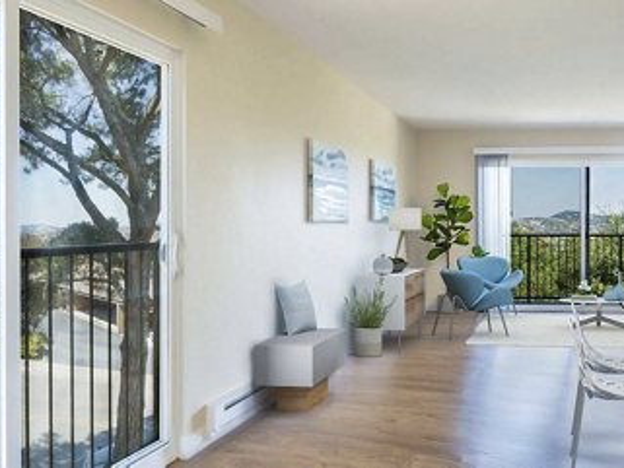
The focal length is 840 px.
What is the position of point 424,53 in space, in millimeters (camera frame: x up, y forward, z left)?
(1274, 5934, -794)

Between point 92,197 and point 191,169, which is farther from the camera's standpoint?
point 191,169

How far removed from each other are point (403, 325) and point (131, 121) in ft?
13.9

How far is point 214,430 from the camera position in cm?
417

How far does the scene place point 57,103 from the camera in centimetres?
297

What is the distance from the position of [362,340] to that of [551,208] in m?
5.75

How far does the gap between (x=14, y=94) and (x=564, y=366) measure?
4919 millimetres

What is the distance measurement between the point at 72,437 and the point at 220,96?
1942 millimetres

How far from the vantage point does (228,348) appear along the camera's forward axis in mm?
4427

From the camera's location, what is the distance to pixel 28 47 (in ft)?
9.27

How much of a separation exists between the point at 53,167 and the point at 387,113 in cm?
623

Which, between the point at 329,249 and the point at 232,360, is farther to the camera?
the point at 329,249

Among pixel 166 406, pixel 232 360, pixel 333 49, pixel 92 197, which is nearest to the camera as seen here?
pixel 92 197

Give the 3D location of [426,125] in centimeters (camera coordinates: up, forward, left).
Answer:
(134, 1038, -141)

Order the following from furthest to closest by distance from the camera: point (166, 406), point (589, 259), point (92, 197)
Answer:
point (589, 259), point (166, 406), point (92, 197)

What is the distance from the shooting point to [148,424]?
3.69 metres

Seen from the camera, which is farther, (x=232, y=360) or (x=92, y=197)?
(x=232, y=360)

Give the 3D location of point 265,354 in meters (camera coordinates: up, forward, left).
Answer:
(-0.69, 4.76, 0.27)

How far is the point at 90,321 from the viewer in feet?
10.6

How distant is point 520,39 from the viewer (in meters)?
5.43

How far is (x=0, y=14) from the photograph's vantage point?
104 inches

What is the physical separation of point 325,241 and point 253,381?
6.30 ft

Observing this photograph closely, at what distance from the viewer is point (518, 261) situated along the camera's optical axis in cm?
1147
